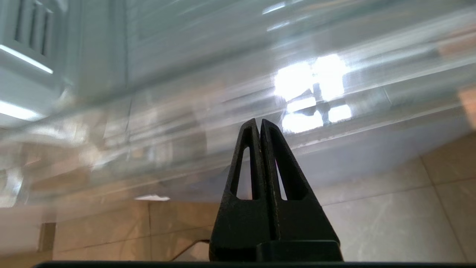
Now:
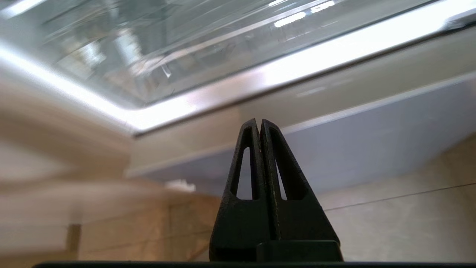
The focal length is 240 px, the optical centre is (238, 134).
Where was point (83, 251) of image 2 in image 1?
[58, 250]
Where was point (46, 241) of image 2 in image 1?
[16, 243]
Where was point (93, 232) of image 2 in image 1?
[68, 230]
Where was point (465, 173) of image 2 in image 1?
[438, 172]
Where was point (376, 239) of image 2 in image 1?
[353, 236]
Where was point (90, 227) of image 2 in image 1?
[65, 226]
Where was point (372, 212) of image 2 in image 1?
[350, 210]
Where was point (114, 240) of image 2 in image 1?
[92, 238]
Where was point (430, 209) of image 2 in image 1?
[405, 207]
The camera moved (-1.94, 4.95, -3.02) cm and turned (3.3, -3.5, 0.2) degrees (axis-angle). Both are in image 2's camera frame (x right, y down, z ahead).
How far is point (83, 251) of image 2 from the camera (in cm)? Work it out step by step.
In image 1: (58, 250)
Lens distortion: small
Corrected for the turn = (58, 250) rotated by (-3.3, 3.5, -0.2) degrees = (76, 263)
Shift in y = 263 - 251 = 12 px
Pixels from centre = 263 - 134 = 129 px
Depth = (focal length · move down - pixels from centre · move ahead) / shift = (240 · 4.95 - 129 · (-3.02)) / 12 = (1188 - (-389.58)) / 12 = 1577.58 / 12 = 131.5 cm
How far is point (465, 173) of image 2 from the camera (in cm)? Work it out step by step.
In image 1: (438, 172)
Lens distortion: small
Corrected for the turn = (438, 172) rotated by (-3.3, 3.5, -0.2) degrees = (467, 188)
Shift in y = 188 - 173 = 15 px
Pixels from centre = 188 - 134 = 54 px
Depth = (focal length · move down - pixels from centre · move ahead) / shift = (240 · 4.95 - 54 · (-3.02)) / 15 = (1188 - (-163.08)) / 15 = 1351.08 / 15 = 90.1 cm
